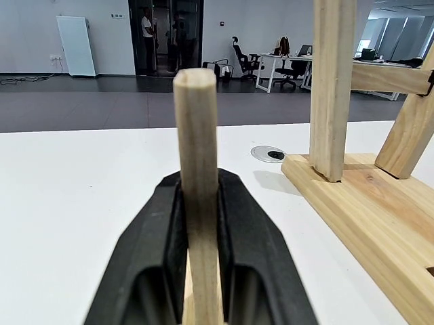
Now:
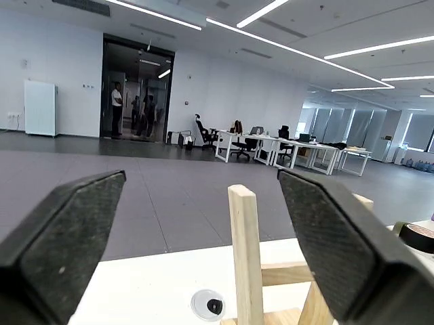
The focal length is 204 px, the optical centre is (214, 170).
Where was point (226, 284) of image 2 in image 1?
[285, 145]
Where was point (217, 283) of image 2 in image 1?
[275, 144]
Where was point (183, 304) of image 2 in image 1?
[243, 152]
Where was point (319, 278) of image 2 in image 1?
on the gripper
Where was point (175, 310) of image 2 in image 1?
[235, 154]
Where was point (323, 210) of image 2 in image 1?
on the gripper
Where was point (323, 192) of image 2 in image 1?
on the gripper
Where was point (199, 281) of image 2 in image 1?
[256, 141]
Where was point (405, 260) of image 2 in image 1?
on the gripper
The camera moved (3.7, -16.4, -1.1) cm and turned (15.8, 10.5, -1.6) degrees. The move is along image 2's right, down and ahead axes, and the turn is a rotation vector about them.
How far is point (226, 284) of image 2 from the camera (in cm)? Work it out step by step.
Match in image 1: (285, 145)
Lens distortion: small
Without the rotation = (285, 145) rotated by (-15.8, -10.5, 1.6) degrees = (245, 203)
Parallax in y = 203 − 284 = -81 px
Pixels from centre = 203 − 170 = 33 px
Depth = (focal length × move down − pixels from centre × move ahead) / parallax = (204 × (-16.4) − 33 × (-1.1)) / (-81) = (-3345.6 − (-36.3)) / (-81) = -3309.3 / (-81) = 40.9 cm
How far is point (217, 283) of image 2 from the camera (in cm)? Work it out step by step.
Match in image 1: (275, 144)
Lens distortion: small
Without the rotation = (275, 144) rotated by (-15.8, -10.5, 1.6) degrees = (236, 202)
Parallax in y = 202 − 283 = -81 px
Pixels from centre = 202 − 170 = 32 px
Depth = (focal length × move down − pixels from centre × move ahead) / parallax = (204 × (-16.4) − 32 × (-1.1)) / (-81) = (-3345.6 − (-35.2)) / (-81) = -3310.4 / (-81) = 40.9 cm
